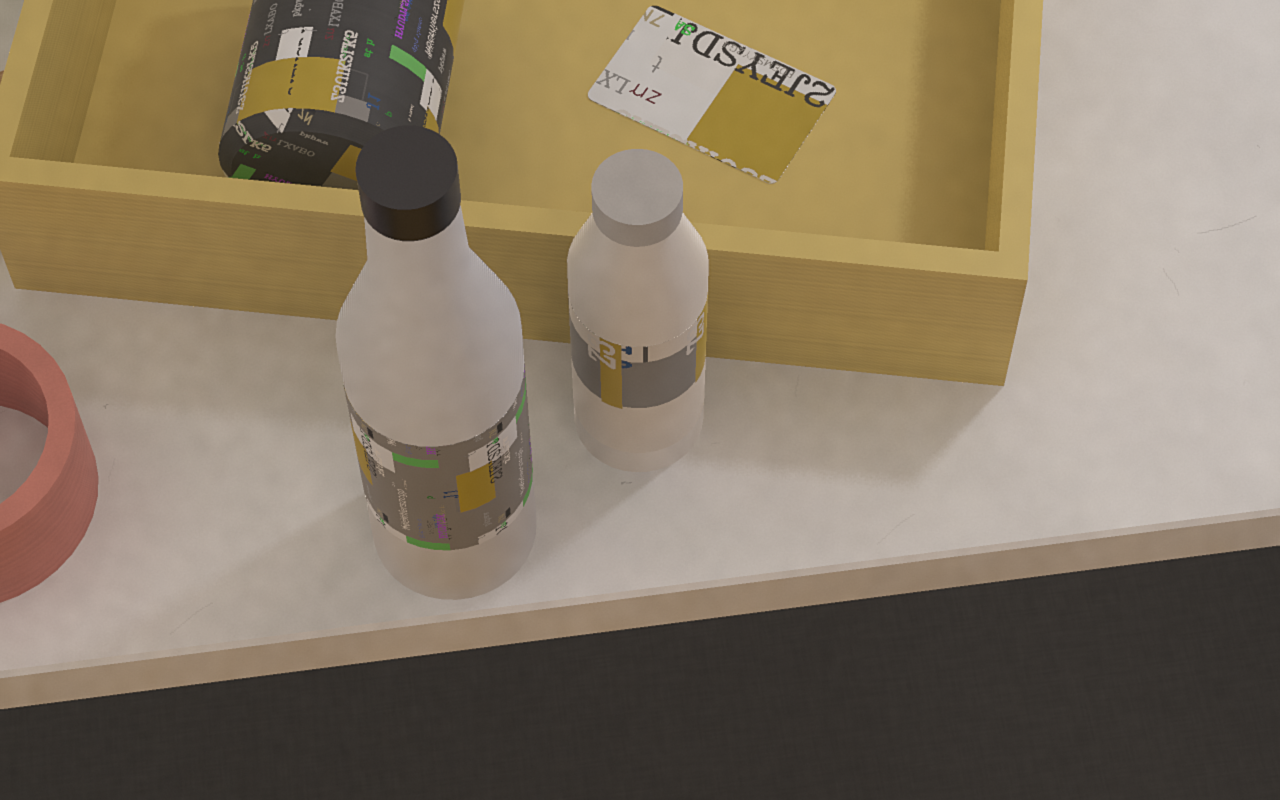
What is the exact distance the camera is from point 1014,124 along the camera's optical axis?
1008mm

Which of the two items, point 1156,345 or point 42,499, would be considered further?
point 1156,345

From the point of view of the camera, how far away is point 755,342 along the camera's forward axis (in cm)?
103.3

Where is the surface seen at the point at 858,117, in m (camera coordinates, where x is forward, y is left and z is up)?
(1.098, -0.087, 0.112)

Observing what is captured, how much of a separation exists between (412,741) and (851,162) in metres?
0.989

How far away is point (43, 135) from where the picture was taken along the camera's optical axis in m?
1.043

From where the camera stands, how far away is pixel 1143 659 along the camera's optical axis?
2013 millimetres

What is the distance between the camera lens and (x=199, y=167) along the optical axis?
1.087m

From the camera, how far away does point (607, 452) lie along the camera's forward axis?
101.5 centimetres

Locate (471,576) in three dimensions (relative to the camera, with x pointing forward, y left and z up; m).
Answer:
(0.982, 0.060, -0.063)

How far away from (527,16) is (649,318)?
238 millimetres

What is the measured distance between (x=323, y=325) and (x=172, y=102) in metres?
0.122

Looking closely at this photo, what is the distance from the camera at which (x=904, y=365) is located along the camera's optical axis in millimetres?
1035

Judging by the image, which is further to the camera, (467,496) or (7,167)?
(7,167)

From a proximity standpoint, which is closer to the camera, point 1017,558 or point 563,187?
point 1017,558

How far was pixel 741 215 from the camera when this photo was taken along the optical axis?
1075 millimetres

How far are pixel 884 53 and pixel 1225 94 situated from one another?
13.7 cm
